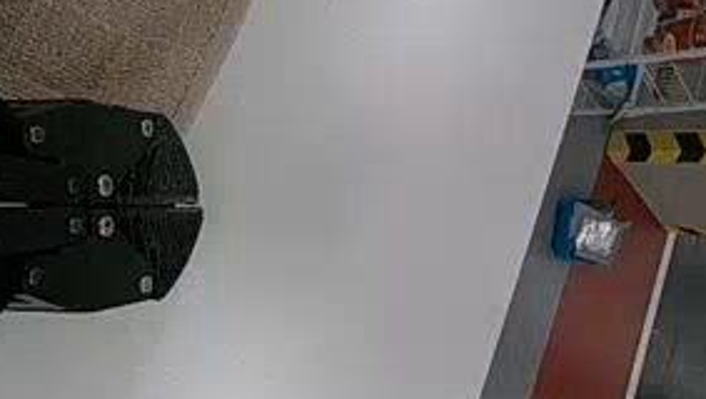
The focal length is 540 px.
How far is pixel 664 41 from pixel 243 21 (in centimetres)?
152.2

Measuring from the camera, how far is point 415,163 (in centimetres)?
31.7

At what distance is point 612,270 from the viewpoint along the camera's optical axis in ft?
7.611

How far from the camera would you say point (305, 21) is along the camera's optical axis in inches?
10.48

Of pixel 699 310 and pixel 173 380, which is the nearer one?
pixel 173 380

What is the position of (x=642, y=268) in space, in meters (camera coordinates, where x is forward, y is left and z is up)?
(2.525, -1.395, -0.331)

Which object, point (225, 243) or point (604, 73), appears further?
point (604, 73)

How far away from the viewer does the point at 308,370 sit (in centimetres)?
27.7

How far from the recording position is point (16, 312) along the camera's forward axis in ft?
0.651

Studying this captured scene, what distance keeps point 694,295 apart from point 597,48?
216.4 cm

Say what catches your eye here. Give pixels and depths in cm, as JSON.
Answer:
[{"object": "towel", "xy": [96, 1], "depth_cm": 20.0}]

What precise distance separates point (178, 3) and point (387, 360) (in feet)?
0.698

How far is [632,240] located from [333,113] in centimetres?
253.4

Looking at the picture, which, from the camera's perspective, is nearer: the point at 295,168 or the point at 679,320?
the point at 295,168

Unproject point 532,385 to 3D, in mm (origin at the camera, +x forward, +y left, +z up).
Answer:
(1948, -661, -683)

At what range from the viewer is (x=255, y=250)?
256mm

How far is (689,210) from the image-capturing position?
231.2 cm

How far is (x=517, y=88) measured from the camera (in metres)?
0.373
